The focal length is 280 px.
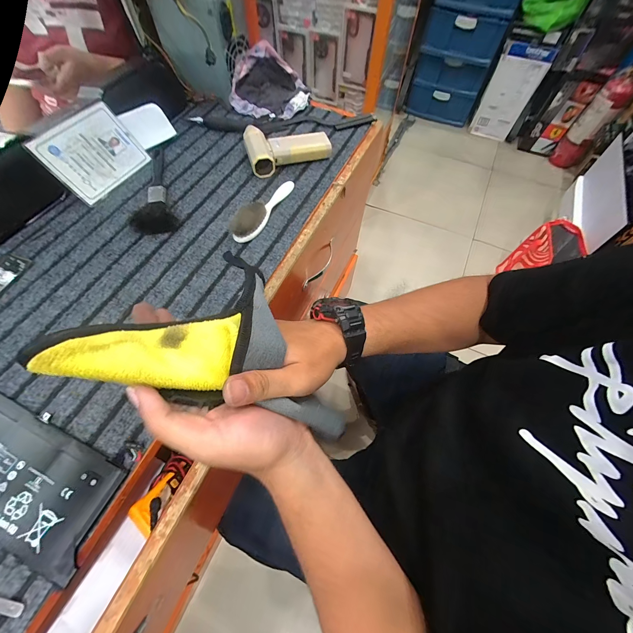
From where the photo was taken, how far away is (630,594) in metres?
0.15

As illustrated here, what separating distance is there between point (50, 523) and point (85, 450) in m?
0.06

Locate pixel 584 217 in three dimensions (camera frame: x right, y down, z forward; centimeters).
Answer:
(114.1, -42.0, 120.5)

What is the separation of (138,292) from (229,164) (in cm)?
27.2

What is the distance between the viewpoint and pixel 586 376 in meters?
0.22

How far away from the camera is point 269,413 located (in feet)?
0.68

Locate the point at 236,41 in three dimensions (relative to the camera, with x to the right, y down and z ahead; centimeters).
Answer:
(-14.6, -50.0, 51.4)

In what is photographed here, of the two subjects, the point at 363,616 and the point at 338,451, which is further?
the point at 338,451

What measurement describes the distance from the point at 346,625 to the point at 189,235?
45.6 centimetres

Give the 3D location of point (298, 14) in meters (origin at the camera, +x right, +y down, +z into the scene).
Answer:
(-0.055, -0.924, 0.867)

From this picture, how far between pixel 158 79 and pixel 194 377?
24.46 inches

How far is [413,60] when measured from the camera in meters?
1.69

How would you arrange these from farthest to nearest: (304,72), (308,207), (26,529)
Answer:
(304,72), (308,207), (26,529)

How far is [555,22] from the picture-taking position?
1.37m

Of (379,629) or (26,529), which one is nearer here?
(379,629)

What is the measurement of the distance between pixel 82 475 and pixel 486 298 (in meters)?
0.46

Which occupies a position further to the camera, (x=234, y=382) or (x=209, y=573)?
(x=209, y=573)

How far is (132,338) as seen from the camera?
0.658ft

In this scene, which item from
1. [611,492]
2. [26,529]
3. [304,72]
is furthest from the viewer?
[304,72]

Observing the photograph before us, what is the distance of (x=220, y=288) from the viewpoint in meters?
0.38

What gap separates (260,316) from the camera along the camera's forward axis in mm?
219

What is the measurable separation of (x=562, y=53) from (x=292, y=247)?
2061 mm

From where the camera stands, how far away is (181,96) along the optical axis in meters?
0.55
